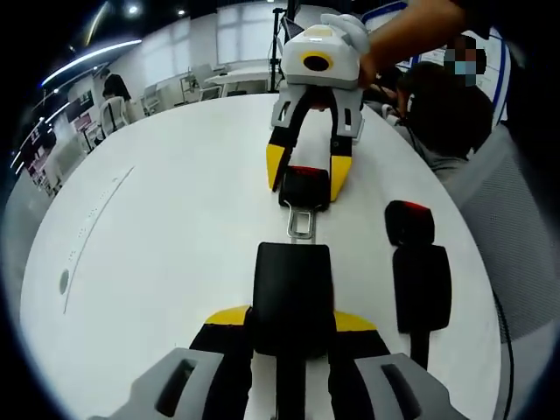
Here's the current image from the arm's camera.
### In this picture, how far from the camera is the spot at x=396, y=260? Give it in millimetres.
141 mm

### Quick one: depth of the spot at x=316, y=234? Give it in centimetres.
17.1 cm

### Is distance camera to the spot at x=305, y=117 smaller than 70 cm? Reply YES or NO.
YES

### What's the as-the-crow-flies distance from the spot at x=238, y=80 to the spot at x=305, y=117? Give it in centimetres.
156.2 cm

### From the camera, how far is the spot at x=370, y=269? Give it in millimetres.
149 mm

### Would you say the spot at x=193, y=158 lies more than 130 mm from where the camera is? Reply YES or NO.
YES

